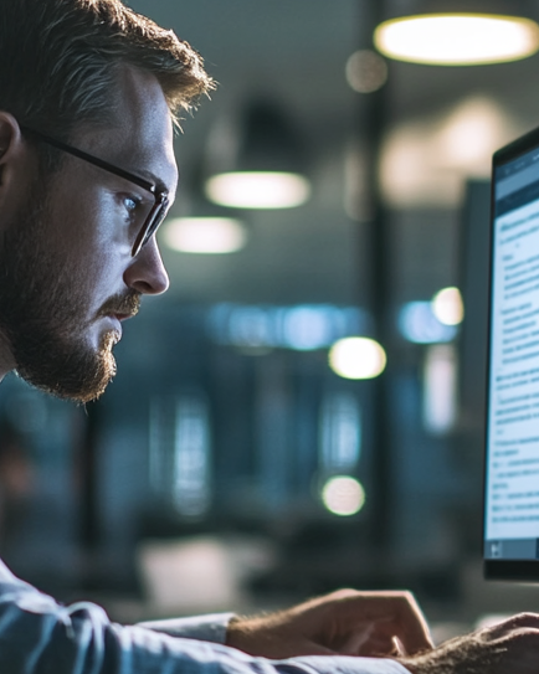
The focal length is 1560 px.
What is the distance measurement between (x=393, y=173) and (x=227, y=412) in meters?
1.06

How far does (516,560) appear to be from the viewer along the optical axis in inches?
55.2

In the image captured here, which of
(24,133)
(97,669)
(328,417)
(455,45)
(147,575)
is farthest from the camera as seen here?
(328,417)

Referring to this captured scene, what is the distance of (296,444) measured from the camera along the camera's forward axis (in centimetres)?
599

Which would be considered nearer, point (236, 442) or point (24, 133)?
point (24, 133)

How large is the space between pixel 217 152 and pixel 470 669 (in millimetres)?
5497

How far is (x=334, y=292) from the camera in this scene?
19.1 feet

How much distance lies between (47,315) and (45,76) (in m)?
0.19

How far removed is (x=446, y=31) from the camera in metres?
4.83

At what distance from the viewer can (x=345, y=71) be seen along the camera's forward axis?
5.75 metres

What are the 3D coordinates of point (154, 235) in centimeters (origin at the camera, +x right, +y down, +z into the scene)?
(-10, -9, 137)

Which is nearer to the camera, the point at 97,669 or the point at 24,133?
the point at 97,669

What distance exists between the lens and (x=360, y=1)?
224 inches

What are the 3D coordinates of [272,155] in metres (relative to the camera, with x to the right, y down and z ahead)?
(0.01, -0.70, 6.09)

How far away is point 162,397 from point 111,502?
0.40m

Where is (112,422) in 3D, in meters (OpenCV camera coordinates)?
(-0.53, 0.29, 5.29)

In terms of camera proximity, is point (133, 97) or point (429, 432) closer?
point (133, 97)

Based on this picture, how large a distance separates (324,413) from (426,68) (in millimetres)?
1323

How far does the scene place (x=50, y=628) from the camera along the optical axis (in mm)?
808

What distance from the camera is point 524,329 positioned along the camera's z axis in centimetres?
142

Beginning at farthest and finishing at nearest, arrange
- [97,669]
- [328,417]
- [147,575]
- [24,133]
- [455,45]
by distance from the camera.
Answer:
[328,417]
[455,45]
[147,575]
[24,133]
[97,669]

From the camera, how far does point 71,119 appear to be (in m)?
1.25

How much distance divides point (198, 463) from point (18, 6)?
4.49m
